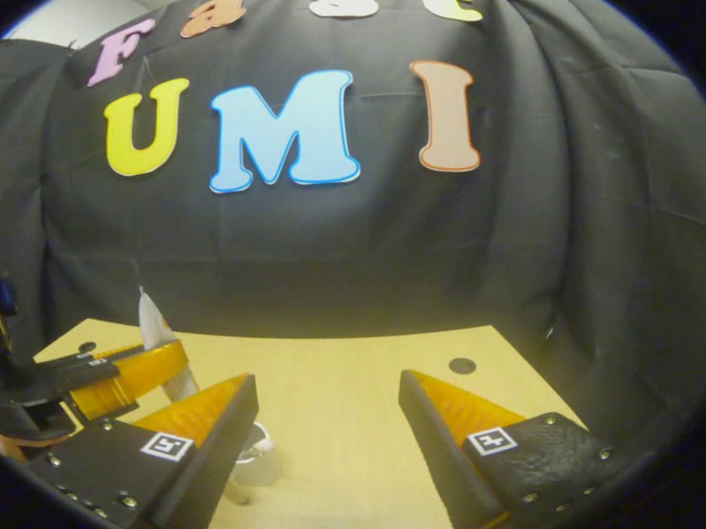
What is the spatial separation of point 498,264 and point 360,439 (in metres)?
0.499

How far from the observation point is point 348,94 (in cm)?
50.5

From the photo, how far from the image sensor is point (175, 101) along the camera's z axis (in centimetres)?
51.7

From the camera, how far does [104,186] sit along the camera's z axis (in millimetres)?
561

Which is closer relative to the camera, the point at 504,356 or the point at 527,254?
the point at 504,356

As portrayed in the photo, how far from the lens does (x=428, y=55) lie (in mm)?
470

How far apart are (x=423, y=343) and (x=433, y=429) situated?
482mm

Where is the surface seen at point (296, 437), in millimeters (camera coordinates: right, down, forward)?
(-71, 270, 313)

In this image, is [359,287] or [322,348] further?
[359,287]

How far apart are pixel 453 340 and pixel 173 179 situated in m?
0.780

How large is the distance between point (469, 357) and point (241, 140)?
2.322 ft

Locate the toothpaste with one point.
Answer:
(155, 338)

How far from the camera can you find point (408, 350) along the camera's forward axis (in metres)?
0.527

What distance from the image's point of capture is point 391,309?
2.073 feet

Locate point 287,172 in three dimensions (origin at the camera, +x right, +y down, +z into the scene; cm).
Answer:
(-13.6, -22.2, 56.1)

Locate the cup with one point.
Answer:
[253, 455]

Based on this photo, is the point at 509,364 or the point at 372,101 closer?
the point at 509,364

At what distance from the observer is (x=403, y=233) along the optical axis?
1.913 feet

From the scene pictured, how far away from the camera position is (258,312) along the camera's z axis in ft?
2.091
